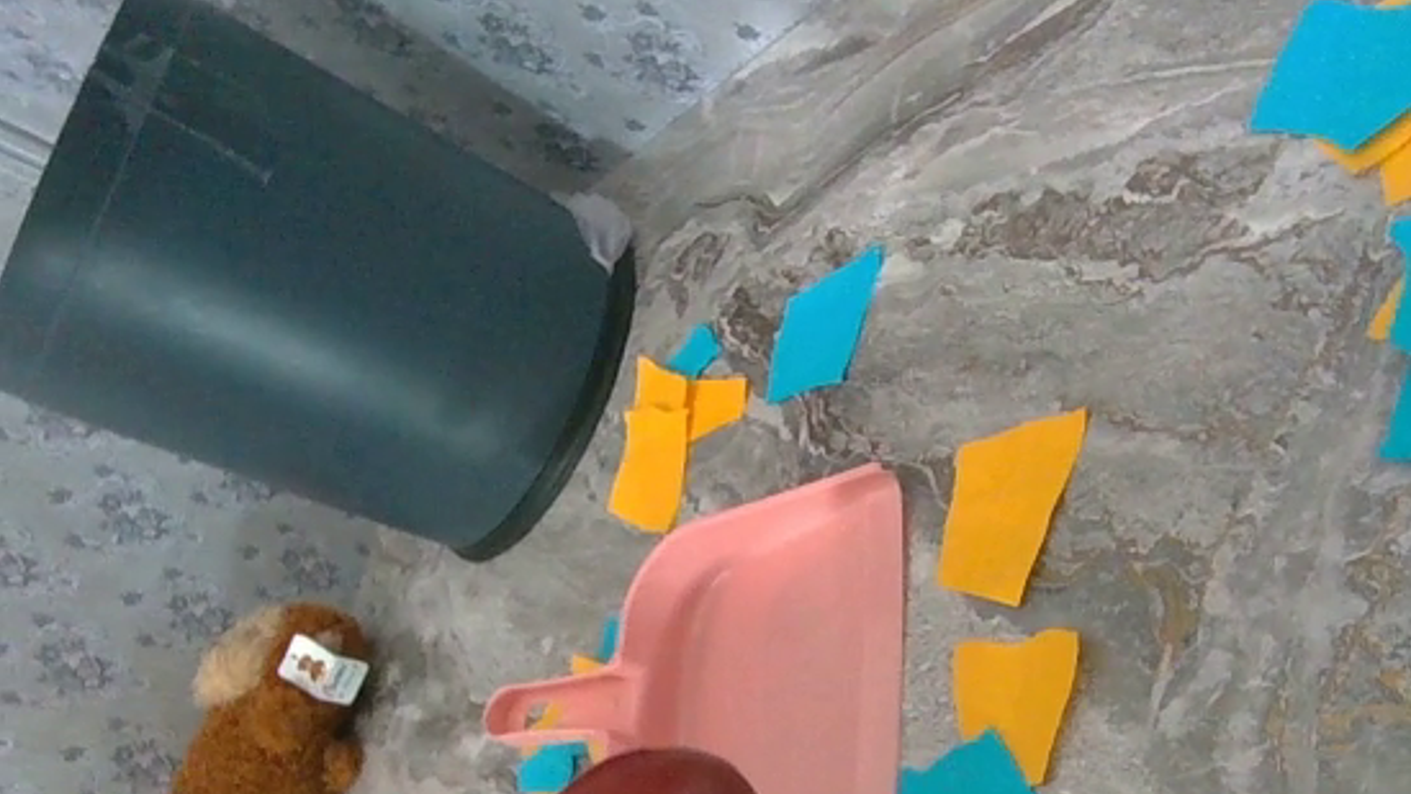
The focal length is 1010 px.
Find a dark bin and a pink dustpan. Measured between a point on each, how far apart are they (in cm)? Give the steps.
Dark bin: at (281, 263), depth: about 46.8 cm
Pink dustpan: at (769, 648), depth: about 38.1 cm
Offset across the image: about 29.1 cm
Depth offset = 46.8 - 38.1 = 8.7 cm
Straight-line distance = sqrt(offset across the image^2 + depth offset^2) = sqrt(29.1^2 + 8.7^2) = 30.4 cm
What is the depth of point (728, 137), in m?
0.557
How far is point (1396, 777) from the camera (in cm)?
20.9
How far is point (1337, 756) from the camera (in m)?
0.219
